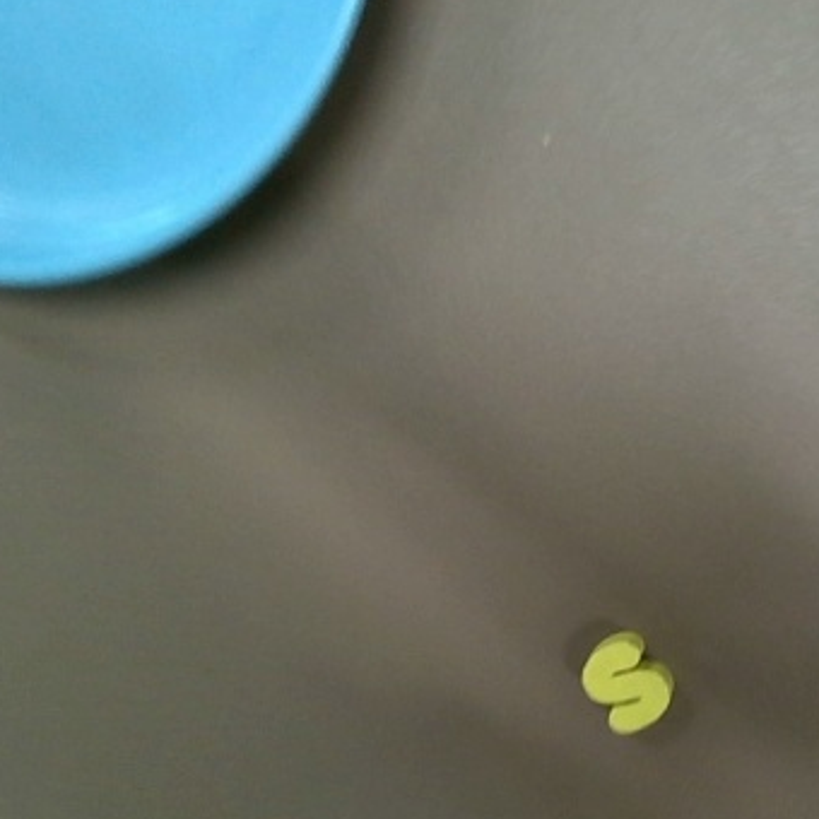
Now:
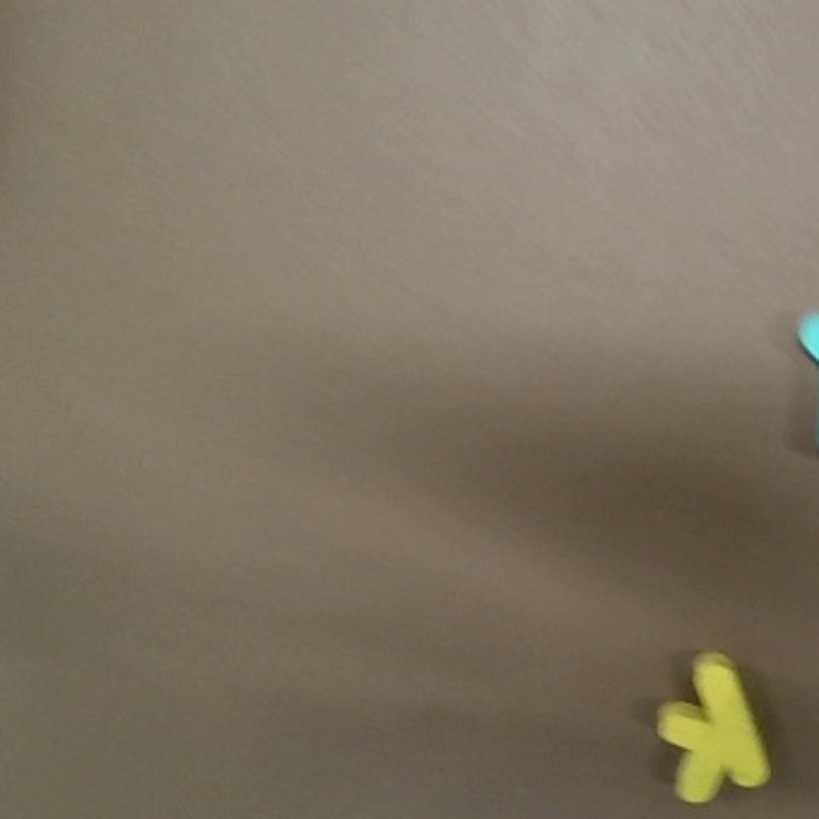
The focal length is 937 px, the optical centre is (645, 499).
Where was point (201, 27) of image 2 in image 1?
[599, 258]
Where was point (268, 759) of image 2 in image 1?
[375, 808]
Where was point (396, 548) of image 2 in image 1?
[559, 693]
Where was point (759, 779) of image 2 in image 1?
out of view
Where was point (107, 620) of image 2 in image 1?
[301, 648]
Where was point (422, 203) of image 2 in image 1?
[706, 453]
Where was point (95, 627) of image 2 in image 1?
[288, 649]
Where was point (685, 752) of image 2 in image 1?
out of view
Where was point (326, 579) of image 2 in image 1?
[492, 693]
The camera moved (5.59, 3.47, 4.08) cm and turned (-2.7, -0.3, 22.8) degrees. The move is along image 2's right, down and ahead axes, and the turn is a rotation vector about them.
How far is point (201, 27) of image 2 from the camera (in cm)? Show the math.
Match in image 1: (599, 258)
Lens distortion: small
Without the rotation = (599, 258) rotated by (2.7, 0.3, -22.8) degrees = (504, 248)
Parallax in x = 504 - 201 = 303 px
Pixels from centre = 504 - 645 = -141 px
Depth = (focal length · move right - pixels from centre · move ahead) / parallax = (937 · 5.59 - (-141) · 4.08) / 303 = (5237.83 - (-575.28)) / 303 = 5813.11 / 303 = 19.2 cm
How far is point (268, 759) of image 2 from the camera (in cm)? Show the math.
Match in image 1: (375, 808)
Lens distortion: small
Without the rotation = (375, 808) rotated by (2.7, 0.3, -22.8) degrees = (514, 838)
Parallax in x = 514 - 268 = 246 px
Pixels from centre = 514 - 645 = -131 px
Depth = (focal length · move right - pixels from centre · move ahead) / parallax = (937 · 5.59 - (-131) · 4.08) / 246 = (5237.83 - (-534.48)) / 246 = 5772.31 / 246 = 23.5 cm
